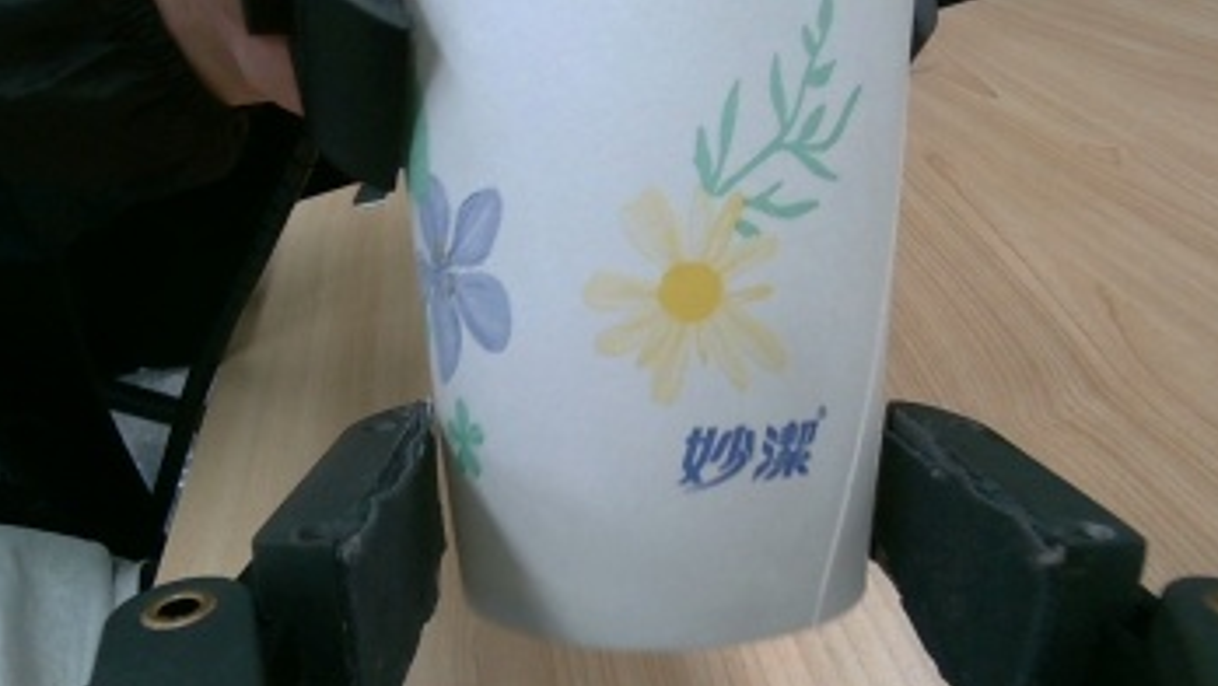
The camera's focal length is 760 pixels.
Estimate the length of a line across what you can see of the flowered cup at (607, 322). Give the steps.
Real span ≈ 4.7 cm
Edge pixels: (428, 322), (883, 322)
Apparent span = 883 - 428 = 455 px
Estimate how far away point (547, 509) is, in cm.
7.6
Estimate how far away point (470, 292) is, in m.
0.075
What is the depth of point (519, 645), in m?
0.217
